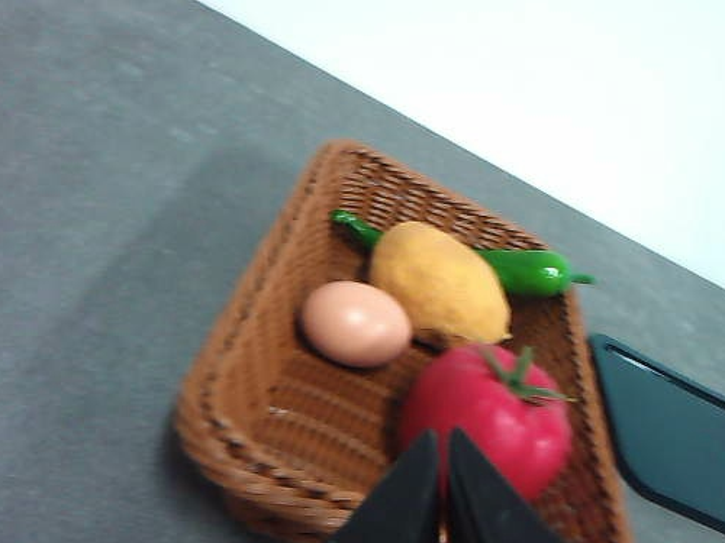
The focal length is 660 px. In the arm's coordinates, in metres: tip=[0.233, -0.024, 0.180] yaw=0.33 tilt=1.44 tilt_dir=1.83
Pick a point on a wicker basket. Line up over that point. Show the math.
Wicker basket: at (245, 442)
Going straight down, the gripper lands: below the picture
Error right in the picture ≈ -0.027 m
Error up in the picture ≈ 0.073 m
Picture right, in the arm's axes = (cos(yaw), sin(yaw)) = (cos(0.33), sin(0.33)) = (0.946, 0.324)
Picture up, in the arm's axes = (-sin(yaw), cos(yaw)) = (-0.324, 0.946)
Move = error right × picture right + error up × picture up = -0.027 × (0.946, 0.324) + 0.073 × (-0.324, 0.946) = (-0.049, 0.060) m
New position = tip + move = (0.233, -0.024) + (-0.049, 0.060) = (0.184, 0.036) m
Distance to move = √((-0.049)² + 0.060²) = 0.077 m
Lined up before moving (within 0.02 m)? 0.077 ≥ 0.02, so no
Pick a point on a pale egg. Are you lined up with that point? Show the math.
Pale egg: at (357, 325)
Going straight down, the gripper lands: below the picture
Error right in the picture ≈ 0.005 m
Error up in the picture ≈ 0.187 m
Picture right, in the arm's axes = (cos(yaw), sin(yaw)) = (cos(0.33), sin(0.33)) = (0.946, 0.324)
Picture up, in the arm's axes = (-sin(yaw), cos(yaw)) = (-0.324, 0.946)
Move = error right × picture right + error up × picture up = 0.005 × (0.946, 0.324) + 0.187 × (-0.324, 0.946) = (-0.056, 0.179) m
New position = tip + move = (0.233, -0.024) + (-0.056, 0.179) = (0.177, 0.155) m
Distance to move = √((-0.056)² + 0.179²) = 0.188 m
Lined up (within 0.02 m)? 0.188 ≥ 0.02, so no
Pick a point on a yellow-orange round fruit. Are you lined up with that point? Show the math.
Yellow-orange round fruit: at (440, 283)
Going straight down, the gripper lands: below the picture
Error right in the picture ≈ 0.042 m
Error up in the picture ≈ 0.230 m
Picture right, in the arm's axes = (cos(yaw), sin(yaw)) = (cos(0.33), sin(0.33)) = (0.946, 0.324)
Picture up, in the arm's axes = (-sin(yaw), cos(yaw)) = (-0.324, 0.946)
Move = error right × picture right + error up × picture up = 0.042 × (0.946, 0.324) + 0.230 × (-0.324, 0.946) = (-0.035, 0.231) m
New position = tip + move = (0.233, -0.024) + (-0.035, 0.231) = (0.198, 0.207) m
Distance to move = √((-0.035)² + 0.231²) = 0.234 m
Lined up (within 0.02 m)? 0.234 ≥ 0.02, so no
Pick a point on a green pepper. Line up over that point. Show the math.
Green pepper: at (527, 271)
Going straight down, the gripper lands: below the picture
Error right in the picture ≈ 0.103 m
Error up in the picture ≈ 0.290 m
Picture right, in the arm's axes = (cos(yaw), sin(yaw)) = (cos(0.33), sin(0.33)) = (0.946, 0.324)
Picture up, in the arm's axes = (-sin(yaw), cos(yaw)) = (-0.324, 0.946)
Move = error right × picture right + error up × picture up = 0.103 × (0.946, 0.324) + 0.290 × (-0.324, 0.946) = (0.003, 0.308) m
New position = tip + move = (0.233, -0.024) + (0.003, 0.308) = (0.236, 0.284) m
Distance to move = √(0.003² + 0.308²) = 0.308 m
Lined up before moving (within 0.02 m)? 0.308 ≥ 0.02, so no
